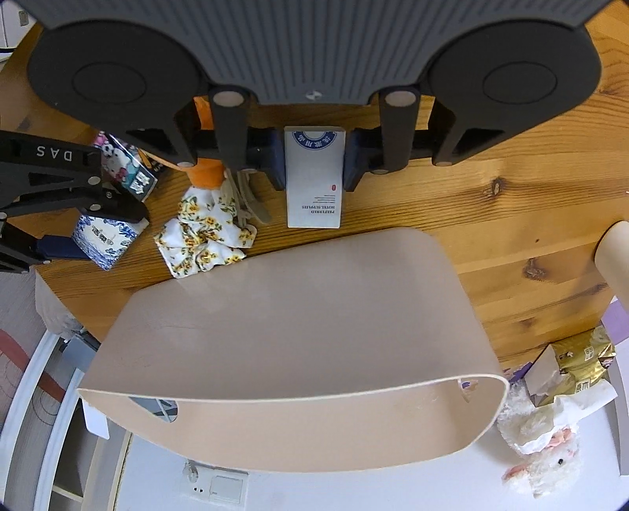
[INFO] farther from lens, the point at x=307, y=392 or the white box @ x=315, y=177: the white box @ x=315, y=177
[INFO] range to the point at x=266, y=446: 26.9cm
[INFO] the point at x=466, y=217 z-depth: 18.5cm
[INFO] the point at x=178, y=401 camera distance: 27.7cm
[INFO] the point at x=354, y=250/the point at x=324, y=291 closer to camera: the point at x=324, y=291
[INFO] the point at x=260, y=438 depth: 27.8cm
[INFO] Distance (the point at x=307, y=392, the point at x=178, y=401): 25.7cm
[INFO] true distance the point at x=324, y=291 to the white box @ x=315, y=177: 5.8cm
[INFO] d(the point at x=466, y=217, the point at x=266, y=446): 29.6cm
